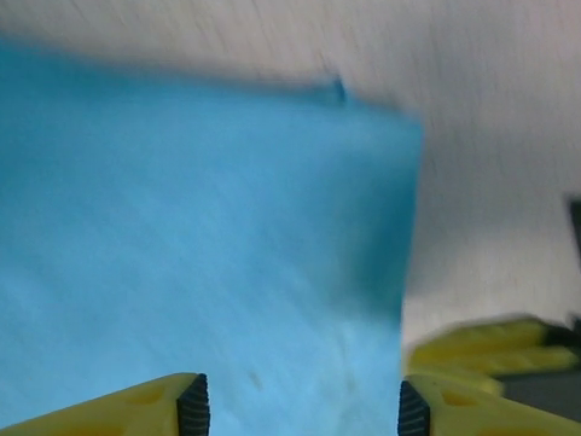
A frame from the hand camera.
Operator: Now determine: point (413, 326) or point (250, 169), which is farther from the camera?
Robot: point (413, 326)
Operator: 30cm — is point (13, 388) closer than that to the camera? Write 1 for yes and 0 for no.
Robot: 1
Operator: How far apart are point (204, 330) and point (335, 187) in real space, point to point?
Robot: 9.7cm
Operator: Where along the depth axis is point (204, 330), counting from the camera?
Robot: 19.4cm
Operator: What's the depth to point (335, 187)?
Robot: 24.2cm
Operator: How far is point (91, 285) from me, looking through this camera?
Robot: 16.5cm
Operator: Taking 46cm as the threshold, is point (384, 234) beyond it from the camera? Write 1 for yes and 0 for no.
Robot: 0
